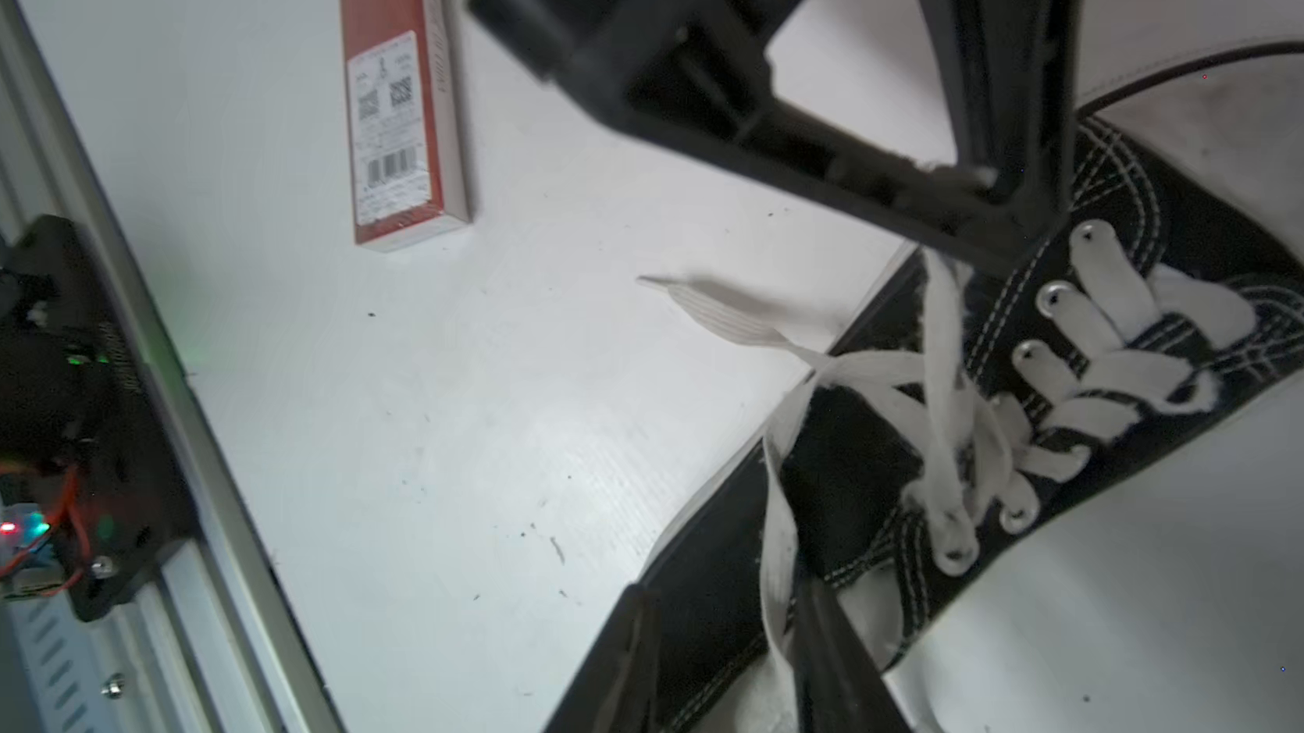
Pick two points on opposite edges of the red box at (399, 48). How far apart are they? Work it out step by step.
Actual size ≈ 4.9 cm
Endpoints: (345, 54), (448, 43)
Size in the image = √((448 − 345)² + (54 − 43)²) = 104 px
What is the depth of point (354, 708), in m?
0.214
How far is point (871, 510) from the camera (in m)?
0.148
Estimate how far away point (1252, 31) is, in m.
0.163
